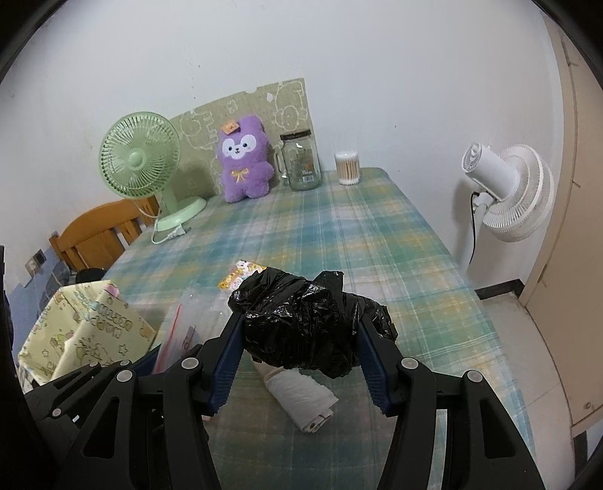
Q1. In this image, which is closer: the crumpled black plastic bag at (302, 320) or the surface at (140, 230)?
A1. In the depth comparison of the crumpled black plastic bag at (302, 320) and the surface at (140, 230), the closer one is the crumpled black plastic bag at (302, 320).

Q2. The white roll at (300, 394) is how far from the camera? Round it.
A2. The white roll at (300, 394) sits 6 inches from the camera.

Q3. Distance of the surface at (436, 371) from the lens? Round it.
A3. In camera coordinates, the surface at (436, 371) has a depth of 6 inches.

